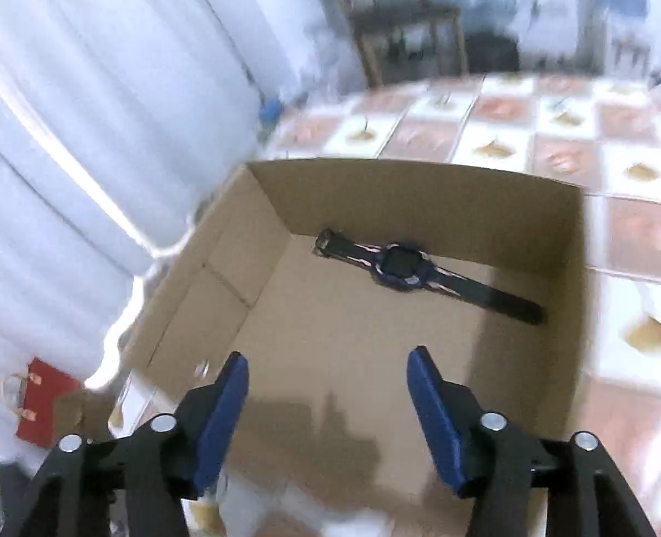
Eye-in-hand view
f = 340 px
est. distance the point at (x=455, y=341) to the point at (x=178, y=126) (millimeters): 1434
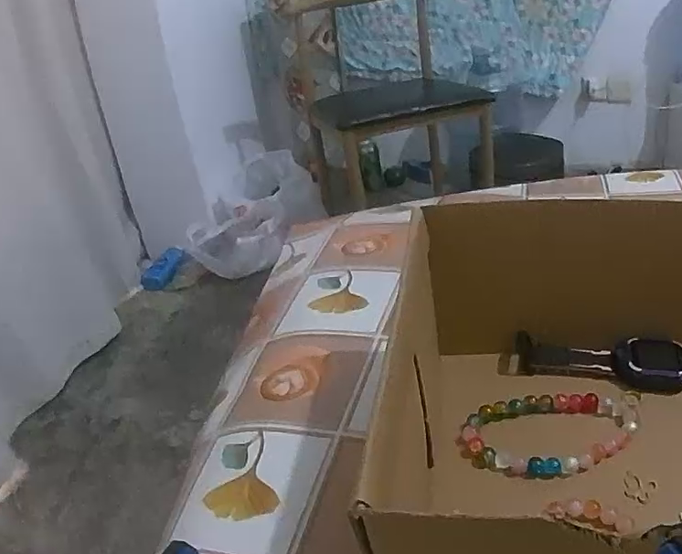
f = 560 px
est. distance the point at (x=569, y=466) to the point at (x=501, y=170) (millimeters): 1298
